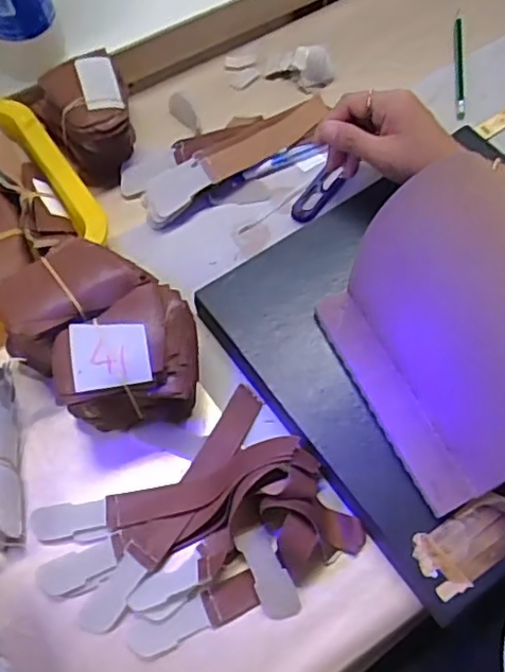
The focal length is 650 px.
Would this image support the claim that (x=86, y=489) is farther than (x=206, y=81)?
No

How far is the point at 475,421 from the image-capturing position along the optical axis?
1.391 feet

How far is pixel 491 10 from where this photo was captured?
69.0cm

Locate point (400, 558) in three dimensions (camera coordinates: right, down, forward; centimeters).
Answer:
(10.0, 15.0, 42.7)

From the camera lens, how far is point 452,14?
2.269 ft

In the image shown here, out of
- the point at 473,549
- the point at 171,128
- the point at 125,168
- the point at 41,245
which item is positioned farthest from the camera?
the point at 171,128

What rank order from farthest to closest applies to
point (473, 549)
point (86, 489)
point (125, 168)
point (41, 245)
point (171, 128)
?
point (171, 128) → point (125, 168) → point (41, 245) → point (86, 489) → point (473, 549)

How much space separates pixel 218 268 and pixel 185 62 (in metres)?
0.254

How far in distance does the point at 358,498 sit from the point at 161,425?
15.9 centimetres

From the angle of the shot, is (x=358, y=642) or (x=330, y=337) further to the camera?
(x=330, y=337)

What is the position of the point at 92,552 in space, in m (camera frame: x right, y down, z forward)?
(-0.112, 0.152, 0.456)

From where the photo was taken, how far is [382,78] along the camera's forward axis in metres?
0.664

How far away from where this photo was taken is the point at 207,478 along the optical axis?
18.54 inches

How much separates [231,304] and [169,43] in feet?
0.995

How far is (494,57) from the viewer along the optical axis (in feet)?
2.167

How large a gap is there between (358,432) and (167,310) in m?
0.163

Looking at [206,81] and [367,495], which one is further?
[206,81]

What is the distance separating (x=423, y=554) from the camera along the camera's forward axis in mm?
426

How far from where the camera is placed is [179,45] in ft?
2.191

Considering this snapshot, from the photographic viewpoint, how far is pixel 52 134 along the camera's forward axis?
59.5 centimetres

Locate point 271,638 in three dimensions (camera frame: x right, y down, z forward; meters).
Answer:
(0.012, 0.204, 0.428)

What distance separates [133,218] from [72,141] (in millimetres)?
79

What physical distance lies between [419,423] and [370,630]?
146mm
